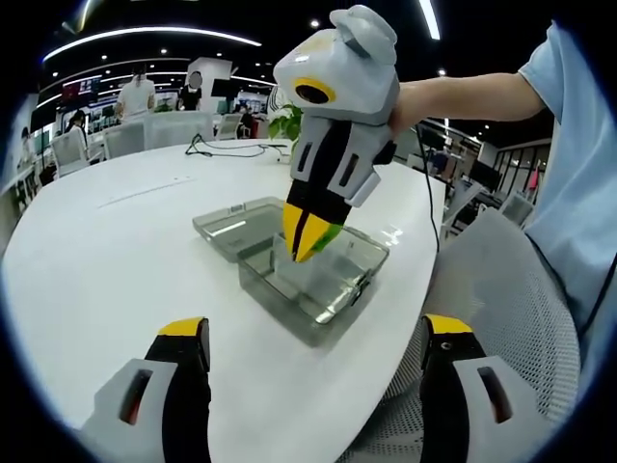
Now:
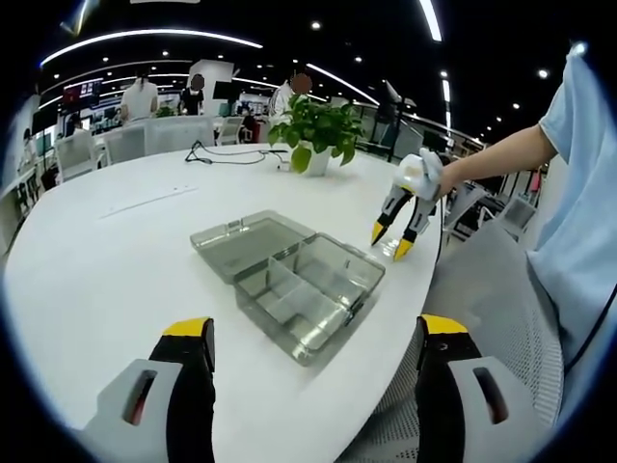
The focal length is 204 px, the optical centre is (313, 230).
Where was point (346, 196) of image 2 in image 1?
hidden
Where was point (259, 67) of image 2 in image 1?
[258, 65]
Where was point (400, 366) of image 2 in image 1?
[408, 346]
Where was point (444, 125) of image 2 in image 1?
[442, 124]
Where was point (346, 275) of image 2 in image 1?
[350, 256]
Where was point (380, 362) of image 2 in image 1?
[388, 341]
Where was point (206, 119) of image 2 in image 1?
[206, 114]
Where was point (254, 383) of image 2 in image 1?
[259, 364]
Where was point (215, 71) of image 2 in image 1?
[213, 69]
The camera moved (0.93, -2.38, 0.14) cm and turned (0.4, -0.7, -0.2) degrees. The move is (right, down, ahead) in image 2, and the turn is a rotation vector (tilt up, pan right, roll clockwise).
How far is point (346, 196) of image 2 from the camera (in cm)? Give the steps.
Match in image 1: hidden, so can't triangulate
Depth ~ 62.1 cm
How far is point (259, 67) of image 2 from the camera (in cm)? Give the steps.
Match in image 1: (258, 65)
Lens distortion: too large to triangulate
Depth ~ 394.0 cm
